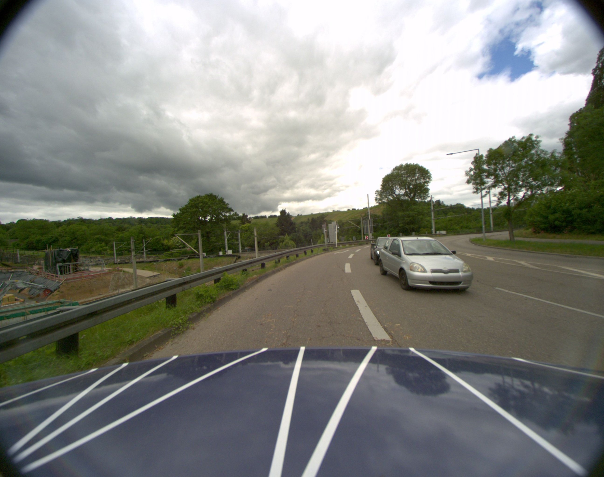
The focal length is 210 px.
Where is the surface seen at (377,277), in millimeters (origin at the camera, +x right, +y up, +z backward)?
(3098, -1504, -8824)

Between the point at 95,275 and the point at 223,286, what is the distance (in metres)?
47.4

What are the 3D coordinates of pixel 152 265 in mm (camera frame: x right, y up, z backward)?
(-36141, -5935, -50834)

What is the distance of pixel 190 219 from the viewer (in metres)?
60.8

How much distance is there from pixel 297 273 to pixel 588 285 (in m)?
9.83

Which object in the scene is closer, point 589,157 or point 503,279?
point 503,279

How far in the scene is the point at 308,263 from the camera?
45.1ft

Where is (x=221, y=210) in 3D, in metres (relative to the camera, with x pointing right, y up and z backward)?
(-24.51, 9.02, -63.80)

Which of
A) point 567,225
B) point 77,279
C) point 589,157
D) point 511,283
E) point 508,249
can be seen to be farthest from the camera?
point 77,279

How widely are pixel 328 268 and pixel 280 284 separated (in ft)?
14.3

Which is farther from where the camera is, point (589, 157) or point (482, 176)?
point (482, 176)

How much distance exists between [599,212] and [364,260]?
2317 centimetres

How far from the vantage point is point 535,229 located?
26.6 meters

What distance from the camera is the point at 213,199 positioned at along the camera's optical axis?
68.4 m

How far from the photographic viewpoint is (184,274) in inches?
1852

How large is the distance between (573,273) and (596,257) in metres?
5.69

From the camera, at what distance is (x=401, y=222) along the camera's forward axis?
70.1 meters

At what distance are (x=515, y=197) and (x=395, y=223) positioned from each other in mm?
56540

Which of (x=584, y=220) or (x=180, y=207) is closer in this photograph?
(x=584, y=220)

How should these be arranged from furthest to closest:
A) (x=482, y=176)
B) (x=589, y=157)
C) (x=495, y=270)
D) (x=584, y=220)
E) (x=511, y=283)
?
(x=584, y=220)
(x=482, y=176)
(x=589, y=157)
(x=495, y=270)
(x=511, y=283)

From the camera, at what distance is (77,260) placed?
42653 millimetres

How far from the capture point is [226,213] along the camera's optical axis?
224ft

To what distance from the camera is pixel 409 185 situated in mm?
69479
